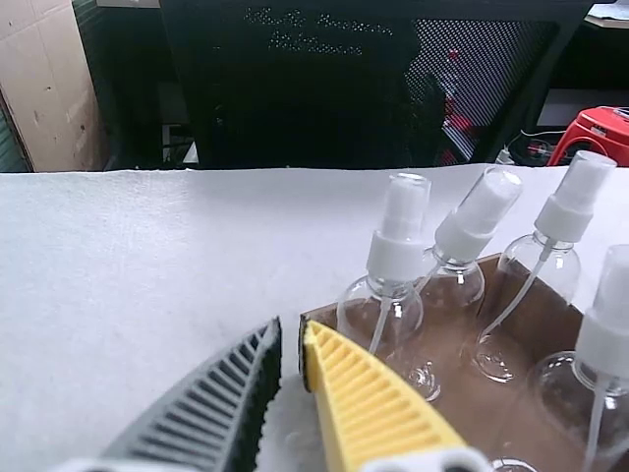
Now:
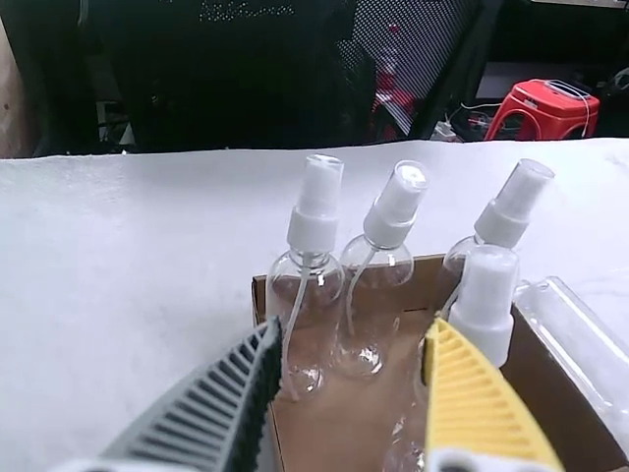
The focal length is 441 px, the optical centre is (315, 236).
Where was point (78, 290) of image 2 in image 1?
[138, 301]
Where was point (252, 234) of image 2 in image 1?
[310, 253]
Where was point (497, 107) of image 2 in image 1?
[561, 135]
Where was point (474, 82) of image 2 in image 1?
[536, 109]
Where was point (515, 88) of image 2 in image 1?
[581, 115]
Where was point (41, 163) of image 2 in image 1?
[113, 176]
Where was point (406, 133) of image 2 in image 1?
[468, 157]
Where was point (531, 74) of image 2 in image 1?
[598, 101]
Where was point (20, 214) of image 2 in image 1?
[88, 224]
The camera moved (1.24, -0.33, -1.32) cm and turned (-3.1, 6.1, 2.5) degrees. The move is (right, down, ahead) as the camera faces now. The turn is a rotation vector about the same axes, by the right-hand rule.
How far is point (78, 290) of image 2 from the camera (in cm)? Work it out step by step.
Match in image 1: (138, 301)
Lens distortion: small
With the camera's turn undone = (138, 301) rotated by (3.1, -6.1, -2.5) degrees = (85, 288)
Parallax in x = 85 - 78 = 7 px, too small to triangulate
Estimated depth ≈ 34.1 cm
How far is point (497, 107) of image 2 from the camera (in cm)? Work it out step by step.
Match in image 1: (561, 135)
Lens distortion: small
With the camera's turn undone = (561, 135) rotated by (3.1, -6.1, -2.5) degrees = (501, 106)
Parallax in x = 501 - 497 = 4 px, too small to triangulate
Estimated depth ≈ 228.3 cm
